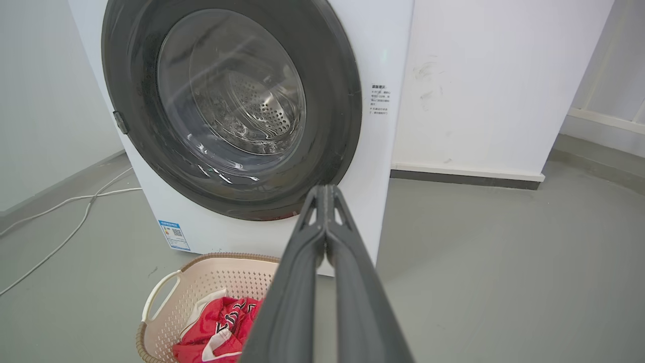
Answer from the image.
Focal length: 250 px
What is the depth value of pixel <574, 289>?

63.8 cm

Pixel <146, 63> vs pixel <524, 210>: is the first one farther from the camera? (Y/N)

N

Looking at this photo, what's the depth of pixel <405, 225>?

88.3 cm

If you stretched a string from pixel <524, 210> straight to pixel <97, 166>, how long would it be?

189.2 cm

